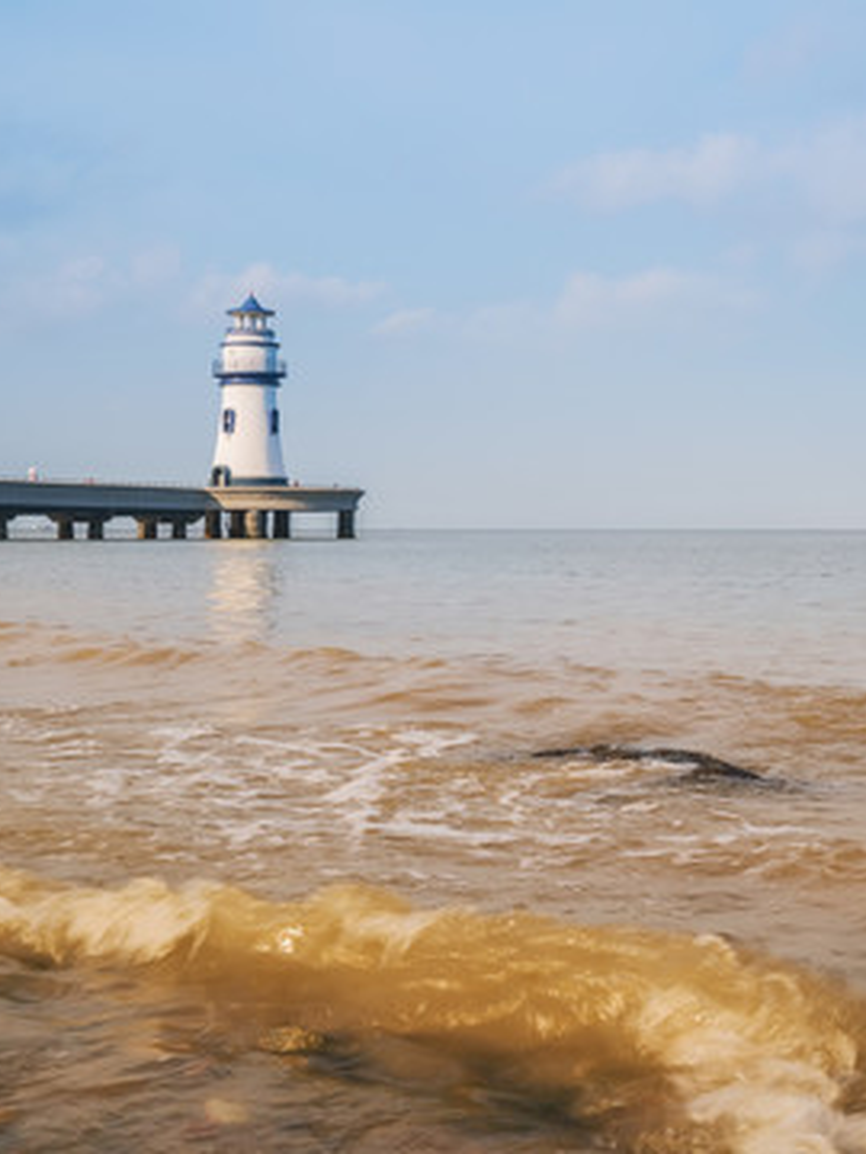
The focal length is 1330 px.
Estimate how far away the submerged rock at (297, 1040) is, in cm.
355.3
